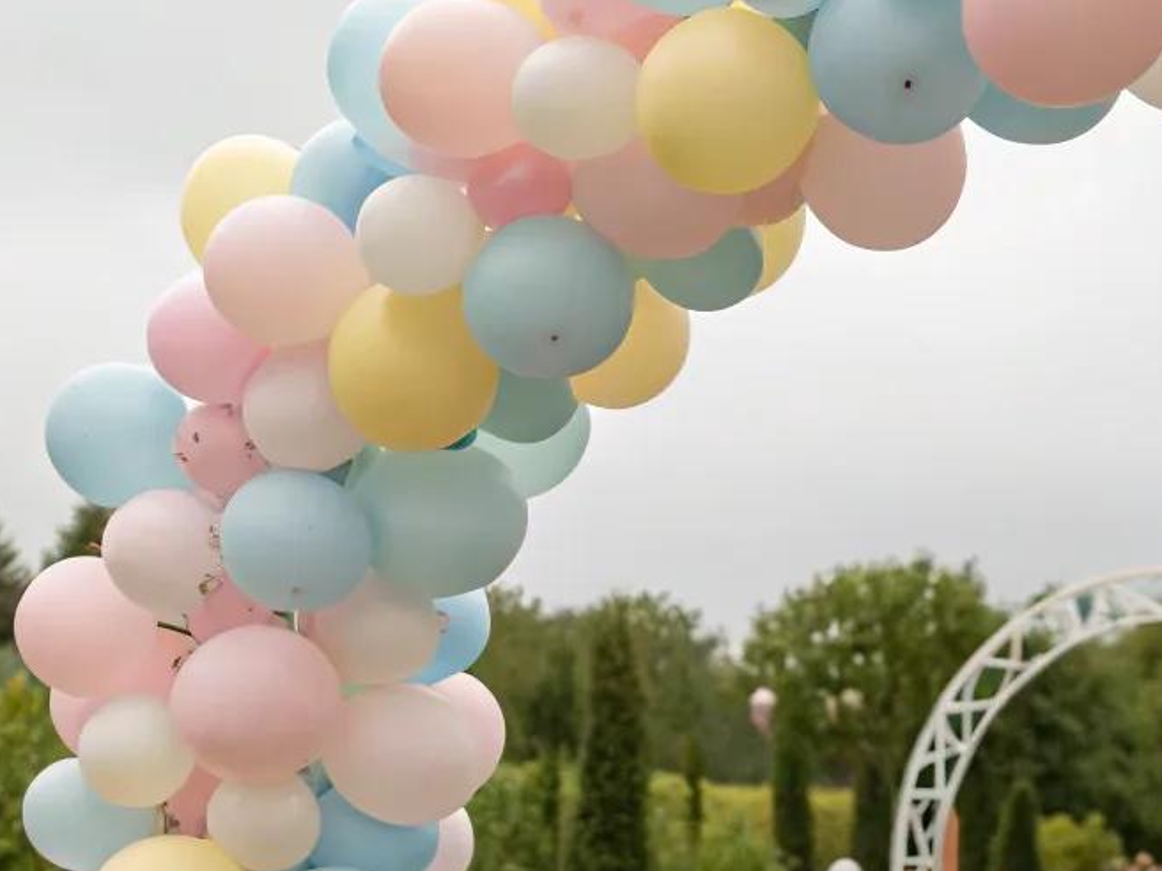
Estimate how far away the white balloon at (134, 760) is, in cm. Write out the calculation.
Opposite edges: (75, 751), (191, 751)
Real size: about 23.2 cm
Size in the image = 191 - 75 = 116 px
Focal length: about 2050 px
Distance from the camera = focal length * real size / size in the image = 2050 * 23.2 / 116 = 410.0 cm
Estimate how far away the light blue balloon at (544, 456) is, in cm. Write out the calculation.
Opposite edges: (478, 446), (591, 416)
Real size: about 25.3 cm
Size in the image = sqrt((591 - 478)^2 + (446 - 416)^2) = 117 px
Distance from the camera = focal length * real size / size in the image = 2050 * 25.3 / 117 = 443.3 cm
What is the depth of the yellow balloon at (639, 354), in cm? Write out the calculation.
Opposite edges: (671, 302), (600, 411)
Real size: about 27.9 cm
Size in the image = sqrt((671 - 600)^2 + (411 - 302)^2) = 130 px
Distance from the camera = focal length * real size / size in the image = 2050 * 27.9 / 130 = 440.0 cm
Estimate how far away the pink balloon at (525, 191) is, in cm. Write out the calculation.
Opposite edges: (466, 186), (571, 186)
Real size: about 19.8 cm
Size in the image = 571 - 466 = 105 px
Distance from the camera = focal length * real size / size in the image = 2050 * 19.8 / 105 = 386.6 cm
